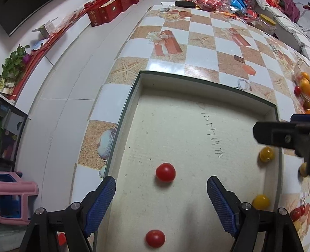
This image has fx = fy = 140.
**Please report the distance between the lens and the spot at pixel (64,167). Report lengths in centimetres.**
75.4 centimetres

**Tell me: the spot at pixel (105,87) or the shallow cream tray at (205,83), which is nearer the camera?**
the shallow cream tray at (205,83)

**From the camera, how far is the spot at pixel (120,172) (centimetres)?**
16.1 centimetres

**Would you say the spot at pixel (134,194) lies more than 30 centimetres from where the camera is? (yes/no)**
no

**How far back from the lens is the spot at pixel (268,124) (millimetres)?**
77 millimetres

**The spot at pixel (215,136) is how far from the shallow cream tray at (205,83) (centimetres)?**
7.1 centimetres

